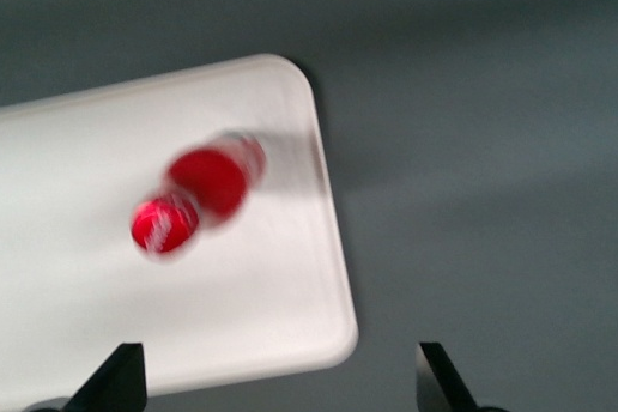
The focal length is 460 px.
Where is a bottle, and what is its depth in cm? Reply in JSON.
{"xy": [205, 187], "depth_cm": 25.0}
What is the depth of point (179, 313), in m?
0.41
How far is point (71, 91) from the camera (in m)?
0.36
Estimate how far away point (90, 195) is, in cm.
38.3
